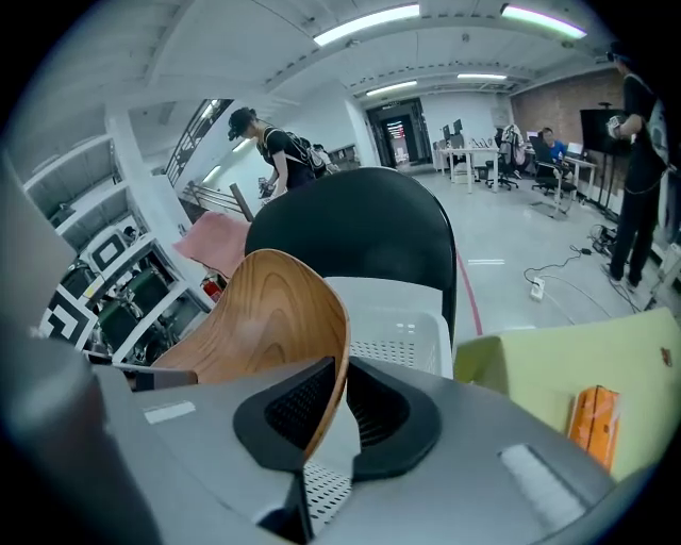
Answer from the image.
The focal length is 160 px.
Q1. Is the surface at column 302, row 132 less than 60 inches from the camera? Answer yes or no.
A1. No.

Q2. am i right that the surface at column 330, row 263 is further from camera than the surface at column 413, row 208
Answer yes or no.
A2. Yes.

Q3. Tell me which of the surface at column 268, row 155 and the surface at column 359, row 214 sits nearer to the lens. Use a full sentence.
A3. Weighing the surface at column 268, row 155 against the surface at column 359, row 214 for camera distance, the nearer is the surface at column 359, row 214.

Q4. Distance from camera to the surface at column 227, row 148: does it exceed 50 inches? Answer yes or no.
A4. Yes.

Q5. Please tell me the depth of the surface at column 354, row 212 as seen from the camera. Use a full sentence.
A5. The distance between the lens and the surface at column 354, row 212 is 9.5 inches.

